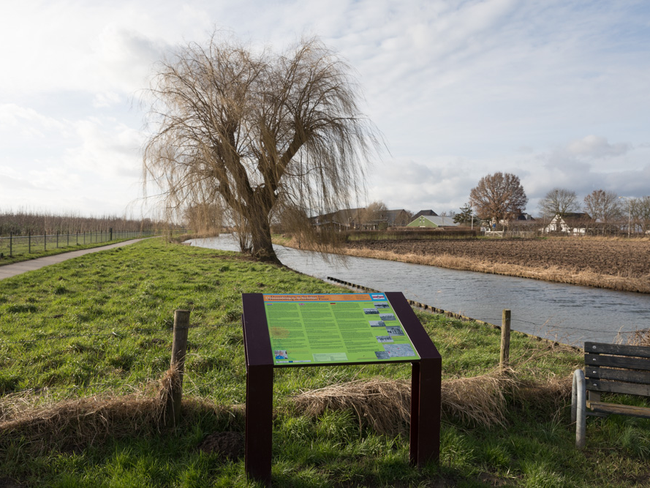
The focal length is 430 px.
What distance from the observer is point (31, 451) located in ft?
10.6

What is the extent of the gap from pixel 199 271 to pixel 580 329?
444 inches

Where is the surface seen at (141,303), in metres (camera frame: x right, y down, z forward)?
(-3.75, 1.21, 8.86)

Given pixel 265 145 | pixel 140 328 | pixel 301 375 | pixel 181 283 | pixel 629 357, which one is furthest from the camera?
pixel 265 145

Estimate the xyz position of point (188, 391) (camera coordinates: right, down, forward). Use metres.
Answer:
(-1.35, 1.45, 4.27)

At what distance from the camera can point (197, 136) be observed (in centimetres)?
1687

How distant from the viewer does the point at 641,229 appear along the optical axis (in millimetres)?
54963

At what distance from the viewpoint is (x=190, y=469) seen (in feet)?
10.1

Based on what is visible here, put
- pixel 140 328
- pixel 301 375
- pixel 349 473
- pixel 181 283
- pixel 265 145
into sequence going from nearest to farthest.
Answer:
pixel 349 473
pixel 301 375
pixel 140 328
pixel 181 283
pixel 265 145

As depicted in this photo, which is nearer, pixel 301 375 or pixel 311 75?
pixel 301 375

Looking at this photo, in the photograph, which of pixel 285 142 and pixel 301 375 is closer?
pixel 301 375

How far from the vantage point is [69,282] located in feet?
37.5

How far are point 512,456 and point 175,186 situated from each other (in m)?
15.5

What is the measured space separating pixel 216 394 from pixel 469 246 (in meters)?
34.7

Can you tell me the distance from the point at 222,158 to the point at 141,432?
14.2 meters

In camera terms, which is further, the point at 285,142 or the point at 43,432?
the point at 285,142

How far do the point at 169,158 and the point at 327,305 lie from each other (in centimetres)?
1504

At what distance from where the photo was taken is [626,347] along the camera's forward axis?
13.3 feet

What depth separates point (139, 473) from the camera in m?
3.02

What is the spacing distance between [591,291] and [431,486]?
1569 centimetres

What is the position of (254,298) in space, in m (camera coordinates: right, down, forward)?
(-0.57, 0.43, 3.47)

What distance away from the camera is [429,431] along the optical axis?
3.37 m

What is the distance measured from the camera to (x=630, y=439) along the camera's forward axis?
3839 millimetres
